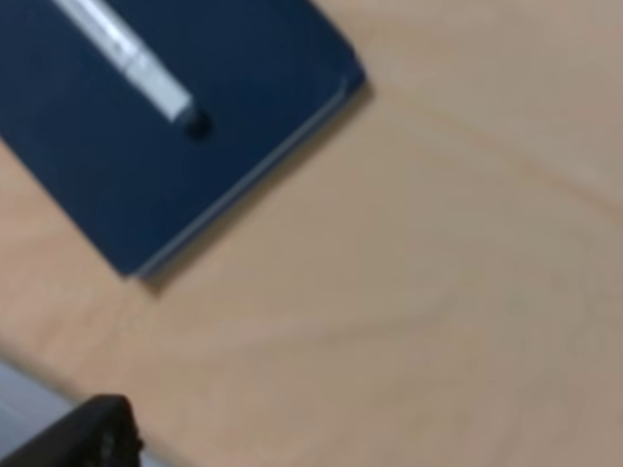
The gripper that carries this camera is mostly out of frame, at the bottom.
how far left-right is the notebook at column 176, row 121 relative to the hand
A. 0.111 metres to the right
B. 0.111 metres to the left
B.
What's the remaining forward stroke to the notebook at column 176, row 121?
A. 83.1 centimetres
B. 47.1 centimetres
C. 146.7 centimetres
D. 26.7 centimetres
D.
